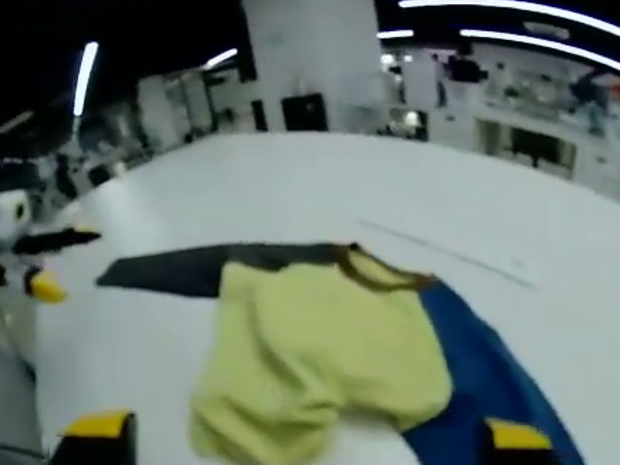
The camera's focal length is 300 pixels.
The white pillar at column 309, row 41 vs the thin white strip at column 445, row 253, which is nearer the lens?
thin white strip
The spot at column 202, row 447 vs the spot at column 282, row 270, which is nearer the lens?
spot at column 202, row 447
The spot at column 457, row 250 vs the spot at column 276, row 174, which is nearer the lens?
spot at column 457, row 250
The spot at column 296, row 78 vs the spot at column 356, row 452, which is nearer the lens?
spot at column 356, row 452
